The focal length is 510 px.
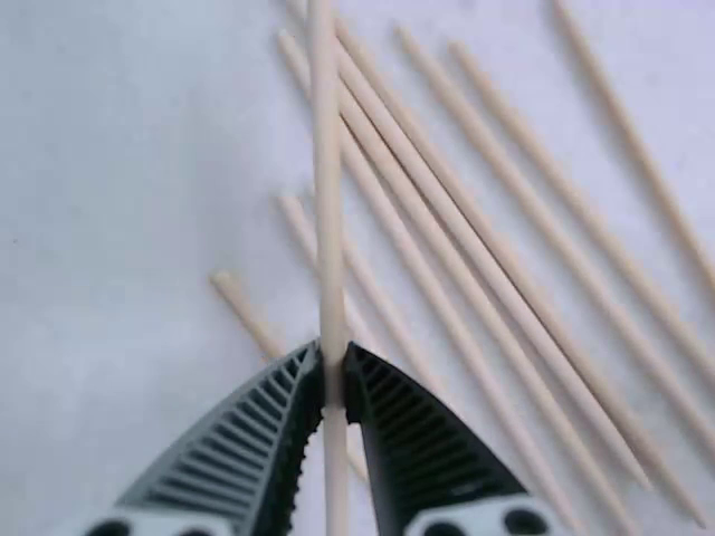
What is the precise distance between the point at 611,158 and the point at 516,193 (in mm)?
33

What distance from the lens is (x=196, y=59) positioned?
159 millimetres

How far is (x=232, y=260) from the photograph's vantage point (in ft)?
0.551

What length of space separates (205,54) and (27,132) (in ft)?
0.204

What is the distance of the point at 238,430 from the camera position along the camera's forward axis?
9.6cm

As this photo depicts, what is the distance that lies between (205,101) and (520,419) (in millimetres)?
149

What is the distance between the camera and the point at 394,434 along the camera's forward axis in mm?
101

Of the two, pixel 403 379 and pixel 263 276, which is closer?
pixel 403 379

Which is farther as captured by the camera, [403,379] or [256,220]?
[256,220]

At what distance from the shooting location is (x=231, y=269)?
6.63 inches

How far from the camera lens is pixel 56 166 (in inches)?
6.46

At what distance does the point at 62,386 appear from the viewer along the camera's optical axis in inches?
6.84

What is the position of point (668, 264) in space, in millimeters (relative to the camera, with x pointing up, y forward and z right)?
(0, 175, 110)

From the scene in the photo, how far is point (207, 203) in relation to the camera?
16.5 cm

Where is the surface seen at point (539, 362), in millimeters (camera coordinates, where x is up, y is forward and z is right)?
(-34, 175, 66)

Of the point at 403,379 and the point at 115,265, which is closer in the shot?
the point at 403,379

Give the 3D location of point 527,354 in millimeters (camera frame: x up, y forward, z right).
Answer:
(-31, 175, 62)

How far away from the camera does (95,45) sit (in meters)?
0.158

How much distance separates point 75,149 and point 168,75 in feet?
0.126

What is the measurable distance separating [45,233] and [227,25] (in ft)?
0.294
